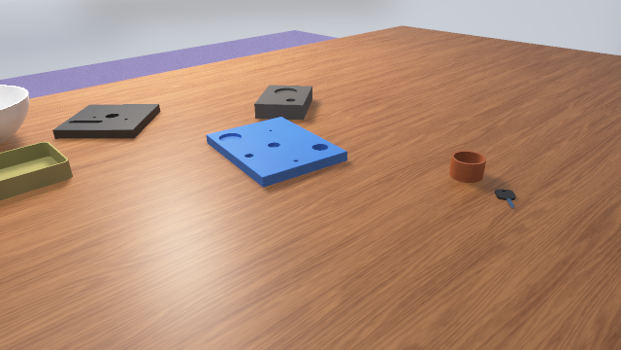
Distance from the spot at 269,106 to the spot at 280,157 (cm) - 20 cm
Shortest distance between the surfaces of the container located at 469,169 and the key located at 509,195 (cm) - 3 cm
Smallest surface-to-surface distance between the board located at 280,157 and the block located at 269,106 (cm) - 3 cm
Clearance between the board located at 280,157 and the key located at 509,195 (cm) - 20 cm
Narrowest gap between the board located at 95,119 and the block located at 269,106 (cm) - 19 cm
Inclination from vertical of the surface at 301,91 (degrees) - 89°
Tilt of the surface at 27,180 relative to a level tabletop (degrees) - 90°
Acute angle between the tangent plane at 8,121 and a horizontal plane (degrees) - 69°
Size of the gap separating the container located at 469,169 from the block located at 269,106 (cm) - 29 cm
